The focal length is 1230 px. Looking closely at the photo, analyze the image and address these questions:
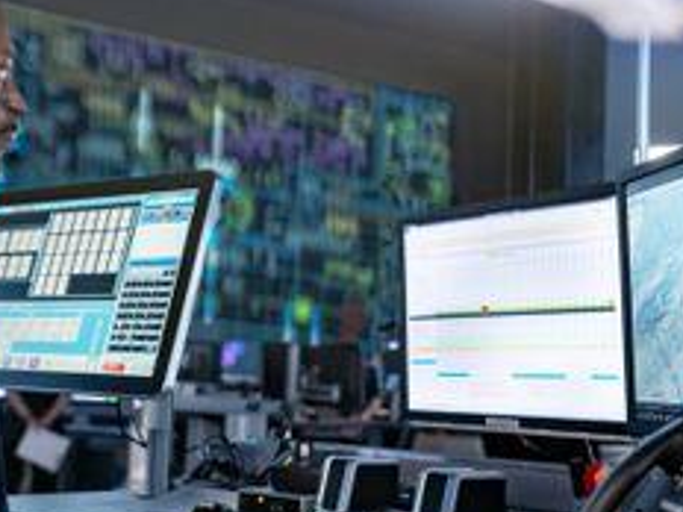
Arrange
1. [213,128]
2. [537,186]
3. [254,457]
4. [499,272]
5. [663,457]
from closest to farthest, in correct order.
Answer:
[663,457] < [499,272] < [254,457] < [537,186] < [213,128]

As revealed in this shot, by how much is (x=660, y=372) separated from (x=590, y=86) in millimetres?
2098

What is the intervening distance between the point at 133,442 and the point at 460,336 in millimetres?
638

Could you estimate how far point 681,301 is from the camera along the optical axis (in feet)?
4.62

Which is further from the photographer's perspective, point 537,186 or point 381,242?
point 381,242

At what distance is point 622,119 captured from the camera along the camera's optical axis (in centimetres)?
721

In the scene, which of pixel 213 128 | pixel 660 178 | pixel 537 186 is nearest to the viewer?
pixel 660 178

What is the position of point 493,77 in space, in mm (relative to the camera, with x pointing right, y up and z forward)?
(1129, 1337, 9296)

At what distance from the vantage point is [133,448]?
84.8 inches

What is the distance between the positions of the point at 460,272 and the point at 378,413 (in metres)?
3.63

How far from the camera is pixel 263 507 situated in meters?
1.72

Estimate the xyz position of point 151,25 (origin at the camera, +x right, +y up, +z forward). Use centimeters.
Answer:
(-117, 142, 748)

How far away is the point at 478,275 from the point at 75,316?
0.65 meters

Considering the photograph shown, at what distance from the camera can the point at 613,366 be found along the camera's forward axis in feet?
5.24

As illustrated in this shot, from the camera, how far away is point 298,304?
8175 millimetres

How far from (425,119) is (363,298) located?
1508 millimetres

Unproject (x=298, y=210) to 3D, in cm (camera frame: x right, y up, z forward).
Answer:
(-29, 30, 818)

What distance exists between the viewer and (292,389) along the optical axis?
6141 mm

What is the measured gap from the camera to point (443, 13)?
8.36 meters

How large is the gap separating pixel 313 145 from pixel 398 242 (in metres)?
6.36

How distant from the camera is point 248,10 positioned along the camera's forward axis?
313 inches

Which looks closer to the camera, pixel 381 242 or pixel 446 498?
pixel 446 498
